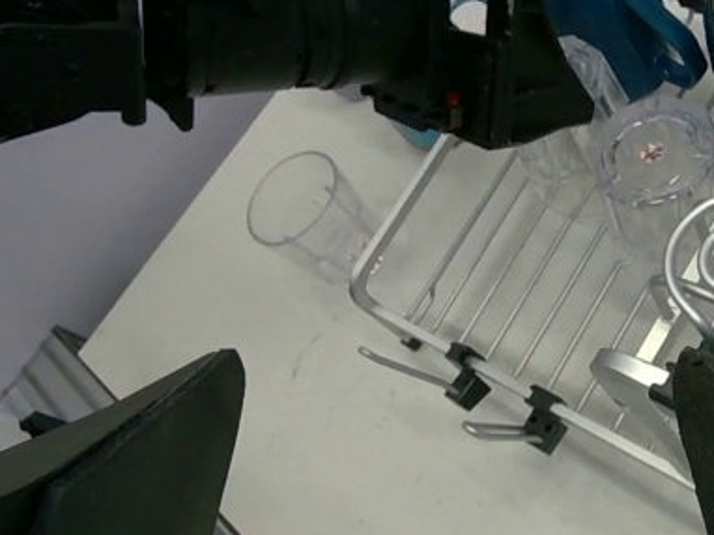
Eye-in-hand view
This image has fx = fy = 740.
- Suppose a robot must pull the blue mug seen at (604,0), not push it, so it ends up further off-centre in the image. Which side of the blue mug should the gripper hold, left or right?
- right
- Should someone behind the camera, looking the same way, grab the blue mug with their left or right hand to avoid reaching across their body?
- right
